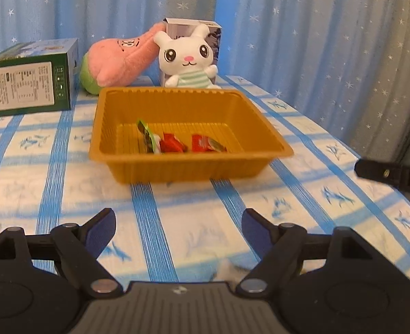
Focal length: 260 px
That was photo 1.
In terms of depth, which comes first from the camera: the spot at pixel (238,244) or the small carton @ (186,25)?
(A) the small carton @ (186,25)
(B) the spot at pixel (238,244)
(B) the spot at pixel (238,244)
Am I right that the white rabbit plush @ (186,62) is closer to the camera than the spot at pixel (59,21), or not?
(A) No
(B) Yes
(B) Yes
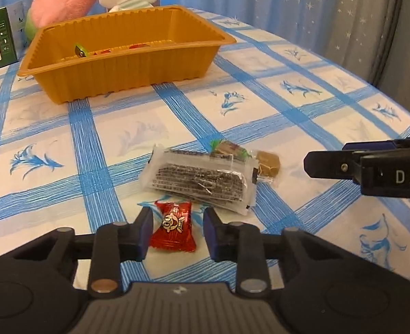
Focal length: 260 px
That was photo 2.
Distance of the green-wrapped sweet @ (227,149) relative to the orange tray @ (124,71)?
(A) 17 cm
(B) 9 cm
(A) 17 cm
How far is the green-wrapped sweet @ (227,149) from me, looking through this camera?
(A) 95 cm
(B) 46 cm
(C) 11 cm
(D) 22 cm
(D) 22 cm
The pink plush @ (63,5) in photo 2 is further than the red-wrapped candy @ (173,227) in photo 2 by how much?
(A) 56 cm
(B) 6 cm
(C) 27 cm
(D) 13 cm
(C) 27 cm
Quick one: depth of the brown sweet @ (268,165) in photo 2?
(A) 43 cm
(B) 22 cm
(B) 22 cm
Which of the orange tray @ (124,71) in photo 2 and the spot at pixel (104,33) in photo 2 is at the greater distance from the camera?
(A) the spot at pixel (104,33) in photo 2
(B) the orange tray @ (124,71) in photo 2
(A) the spot at pixel (104,33) in photo 2
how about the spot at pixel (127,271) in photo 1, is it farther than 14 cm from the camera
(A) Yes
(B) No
(A) Yes
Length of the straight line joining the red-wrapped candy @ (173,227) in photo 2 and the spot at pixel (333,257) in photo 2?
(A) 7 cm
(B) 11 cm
(B) 11 cm
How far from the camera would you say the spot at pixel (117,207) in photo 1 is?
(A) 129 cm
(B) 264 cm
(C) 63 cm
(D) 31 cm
(D) 31 cm
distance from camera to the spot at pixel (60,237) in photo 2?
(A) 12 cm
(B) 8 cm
(B) 8 cm
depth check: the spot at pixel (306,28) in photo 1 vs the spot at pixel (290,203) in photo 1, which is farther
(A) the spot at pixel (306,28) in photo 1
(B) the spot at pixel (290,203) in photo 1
(A) the spot at pixel (306,28) in photo 1
